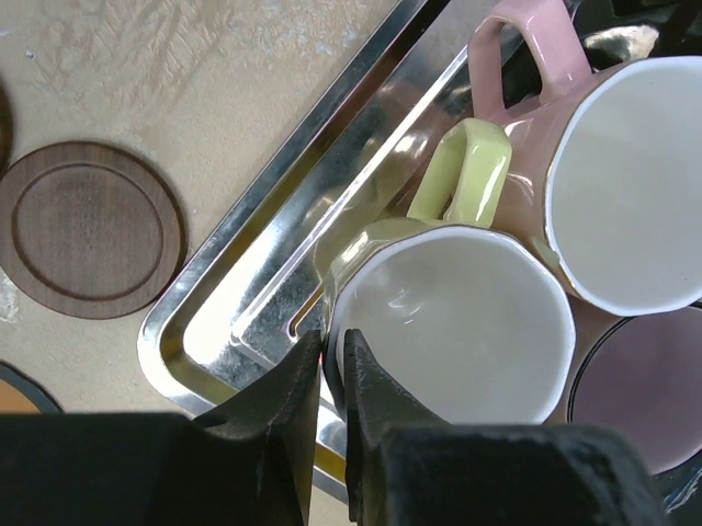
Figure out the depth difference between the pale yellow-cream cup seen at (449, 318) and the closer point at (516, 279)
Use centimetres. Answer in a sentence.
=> How much farther the pale yellow-cream cup seen at (449, 318) is than the point at (516, 279) from the camera: 2.9 centimetres.
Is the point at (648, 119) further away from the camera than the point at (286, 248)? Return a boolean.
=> false
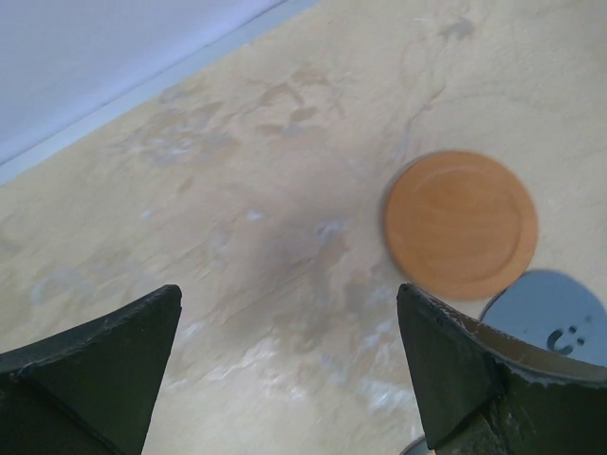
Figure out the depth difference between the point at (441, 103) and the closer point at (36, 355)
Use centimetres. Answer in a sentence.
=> How much farther the point at (441, 103) is than the point at (36, 355) from the camera: 15.9 centimetres.
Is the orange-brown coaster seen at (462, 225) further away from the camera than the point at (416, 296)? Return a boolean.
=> true
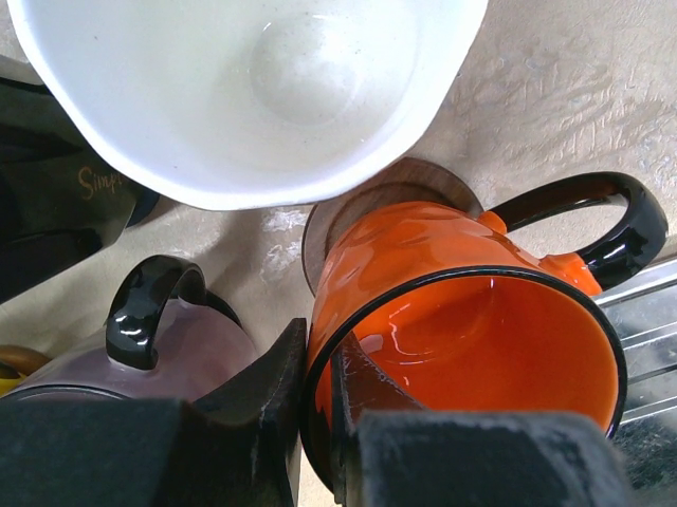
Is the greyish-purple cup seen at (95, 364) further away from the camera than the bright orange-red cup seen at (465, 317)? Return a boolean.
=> false
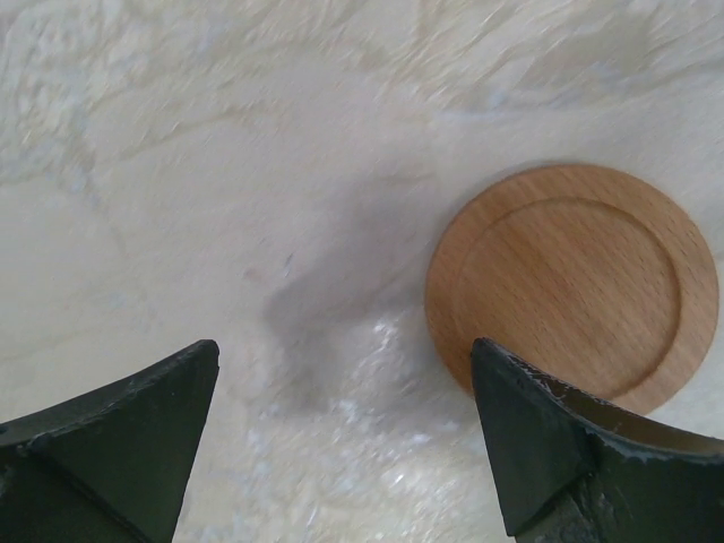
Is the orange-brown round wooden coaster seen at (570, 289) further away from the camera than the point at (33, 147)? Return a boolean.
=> false
